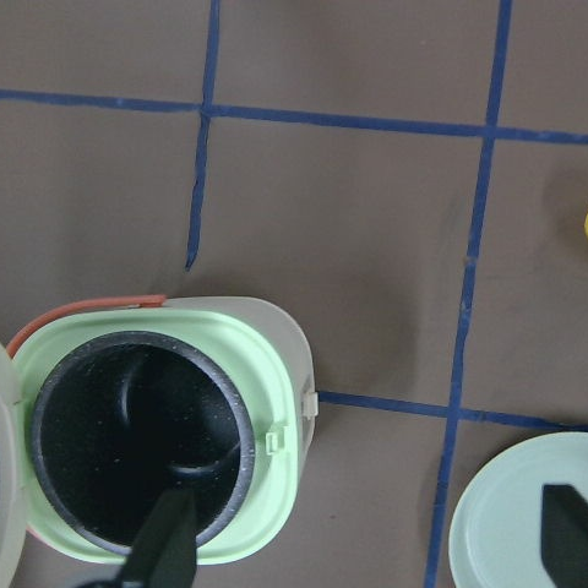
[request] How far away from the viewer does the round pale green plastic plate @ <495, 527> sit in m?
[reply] ~0.489 m.
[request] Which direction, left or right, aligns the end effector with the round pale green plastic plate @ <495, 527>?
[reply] Right.
